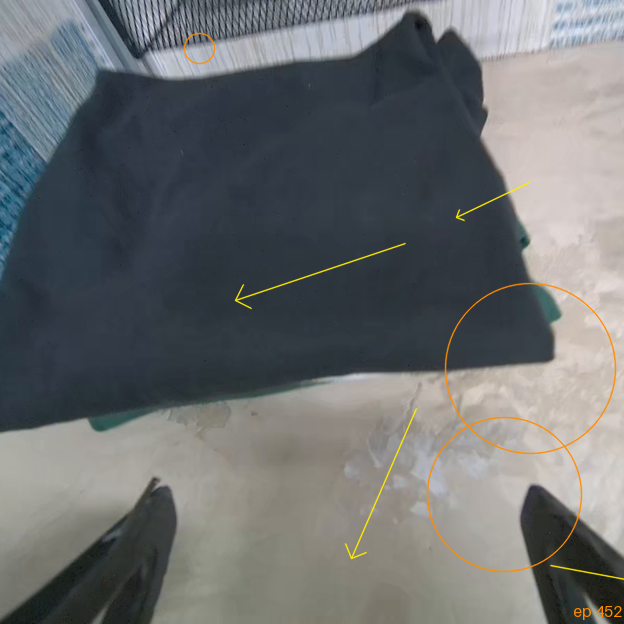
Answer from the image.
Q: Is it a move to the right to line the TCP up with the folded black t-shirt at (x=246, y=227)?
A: No
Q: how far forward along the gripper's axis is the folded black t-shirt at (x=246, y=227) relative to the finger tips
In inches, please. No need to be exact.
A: About 5 in
